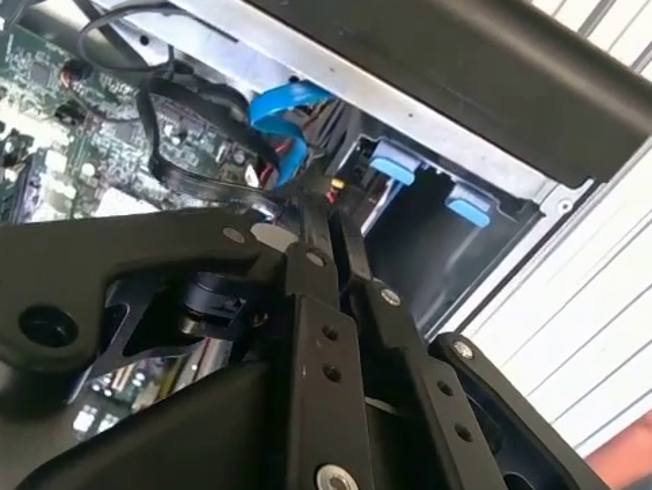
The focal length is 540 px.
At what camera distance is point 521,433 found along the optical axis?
4.01 inches

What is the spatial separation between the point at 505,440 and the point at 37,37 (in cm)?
33.5

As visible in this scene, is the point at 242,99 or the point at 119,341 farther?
the point at 242,99

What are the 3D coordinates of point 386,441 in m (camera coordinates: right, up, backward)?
(0.010, -0.032, -0.087)

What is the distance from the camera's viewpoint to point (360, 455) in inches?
2.84

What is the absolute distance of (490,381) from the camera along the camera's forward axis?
0.368ft

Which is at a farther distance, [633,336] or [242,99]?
[633,336]

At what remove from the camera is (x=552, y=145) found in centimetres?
17.0

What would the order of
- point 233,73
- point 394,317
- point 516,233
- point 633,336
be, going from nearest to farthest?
point 394,317 → point 516,233 → point 233,73 → point 633,336

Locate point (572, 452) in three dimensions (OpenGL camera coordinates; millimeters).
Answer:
(45, -38, -100)

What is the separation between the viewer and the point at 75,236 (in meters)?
0.086

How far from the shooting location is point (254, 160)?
337 mm

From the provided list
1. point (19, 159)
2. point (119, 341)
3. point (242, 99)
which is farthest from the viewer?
point (19, 159)

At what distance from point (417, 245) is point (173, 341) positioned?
0.627 ft

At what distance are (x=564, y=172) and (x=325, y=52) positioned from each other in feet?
0.280

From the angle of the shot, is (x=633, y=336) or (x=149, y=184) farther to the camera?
(x=633, y=336)

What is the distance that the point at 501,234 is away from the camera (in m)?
0.209

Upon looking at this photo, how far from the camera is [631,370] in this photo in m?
0.435

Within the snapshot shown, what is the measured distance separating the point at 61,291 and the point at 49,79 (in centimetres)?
30.3

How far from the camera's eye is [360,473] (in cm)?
7.0

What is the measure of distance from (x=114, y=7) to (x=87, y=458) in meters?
0.216

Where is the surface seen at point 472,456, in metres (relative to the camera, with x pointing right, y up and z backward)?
(0.022, -0.032, -0.081)

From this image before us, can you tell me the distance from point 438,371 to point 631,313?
0.368 m
